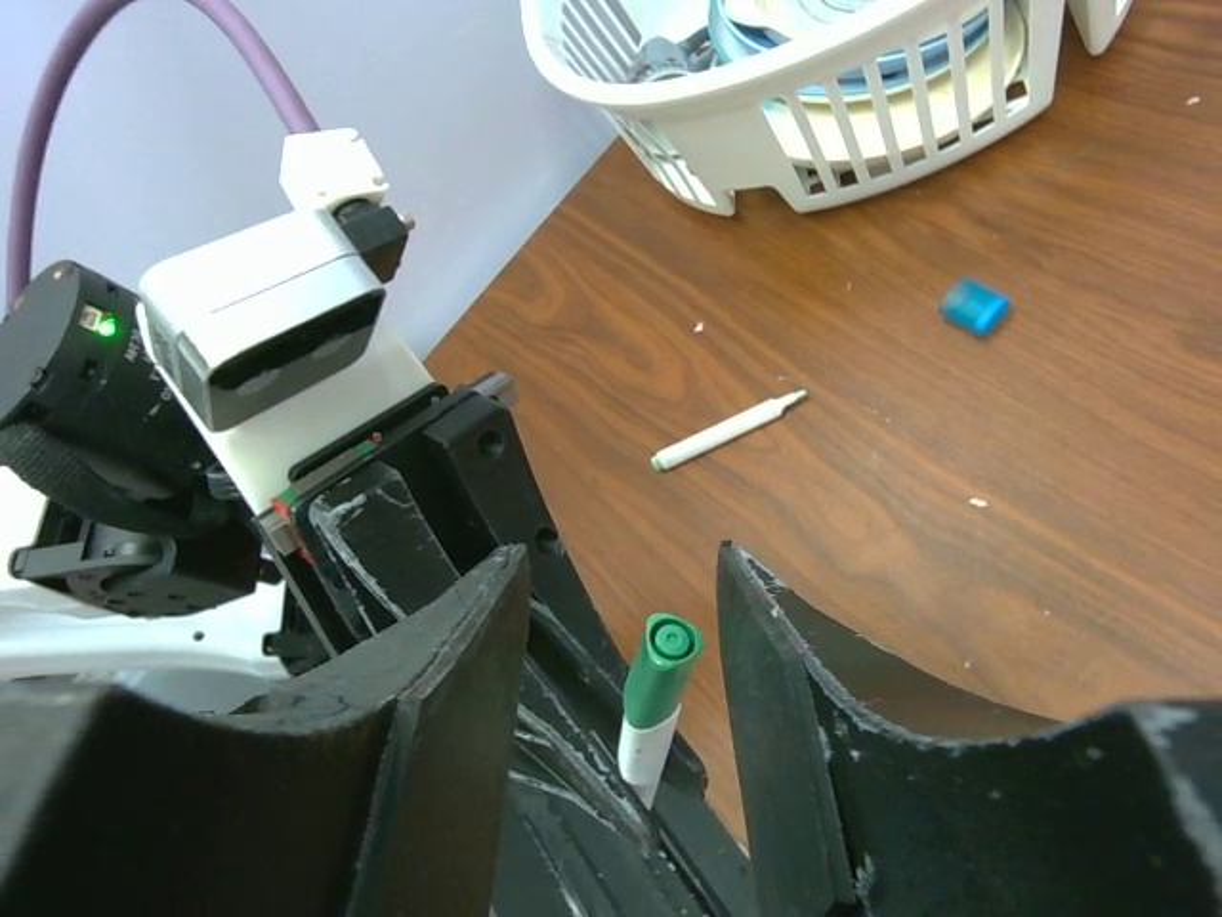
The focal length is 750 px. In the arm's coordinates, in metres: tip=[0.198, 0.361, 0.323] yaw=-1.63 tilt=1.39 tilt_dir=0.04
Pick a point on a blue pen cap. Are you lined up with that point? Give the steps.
Blue pen cap: at (974, 306)
Where the gripper would land, going straight down: (910, 748)
Gap right in the image ≈ 0.082 m
Gap up in the image ≈ 0.236 m
Image right, in the arm's axes = (cos(yaw), sin(yaw)) = (cos(-1.63), sin(-1.63)) = (-0.059, -0.998)
Image up, in the arm's axes = (-sin(yaw), cos(yaw)) = (0.998, -0.059)
Move = gap right × image right + gap up × image up = 0.082 × (-0.059, -0.998) + 0.236 × (0.998, -0.059) = (0.231, -0.096) m
New position = tip + move = (0.198, 0.361) + (0.231, -0.096) = (0.429, 0.265) m
Length of the move = √(0.231² + (-0.096)²) = 0.250 m
Lined up (within 0.02 m)? 0.250 ≥ 0.02, so no
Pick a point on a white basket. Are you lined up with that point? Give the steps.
White basket: at (718, 132)
Where the gripper would land, going straight down: (910, 748)
Gap right in the image ≈ -0.030 m
Gap up in the image ≈ 0.345 m
Image right, in the arm's axes = (cos(yaw), sin(yaw)) = (cos(-1.63), sin(-1.63)) = (-0.059, -0.998)
Image up, in the arm's axes = (-sin(yaw), cos(yaw)) = (0.998, -0.059)
Move = gap right × image right + gap up × image up = -0.030 × (-0.059, -0.998) + 0.345 × (0.998, -0.059) = (0.346, 0.010) m
New position = tip + move = (0.198, 0.361) + (0.346, 0.010) = (0.544, 0.371) m
Length of the move = √(0.346² + 0.010²) = 0.346 m
Lined up (within 0.02 m)? 0.346 ≥ 0.02, so no
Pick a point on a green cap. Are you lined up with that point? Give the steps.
Green cap: at (673, 644)
Where the gripper would land, going straight down: (910, 748)
Gap right in the image ≈ 0.007 m, ignoring height (the point only appears left of the landing spot because of the viewpoint)
Gap up in the image ≈ -0.016 m, ignoring height (the point only appears above the landing spot because of the viewpoint)
Image right, in the arm's axes = (cos(yaw), sin(yaw)) = (cos(-1.63), sin(-1.63)) = (-0.059, -0.998)
Image up, in the arm's axes = (-sin(yaw), cos(yaw)) = (0.998, -0.059)
Move = gap right × image right + gap up × image up = 0.007 × (-0.059, -0.998) + (-0.016) × (0.998, -0.059) = (-0.016, -0.006) m
New position = tip + move = (0.198, 0.361) + (-0.016, -0.006) = (0.182, 0.355) m
Length of the move = √((-0.016)² + (-0.006)²) = 0.017 m
Lined up (within 0.02 m)? 0.017 < 0.02, so yes
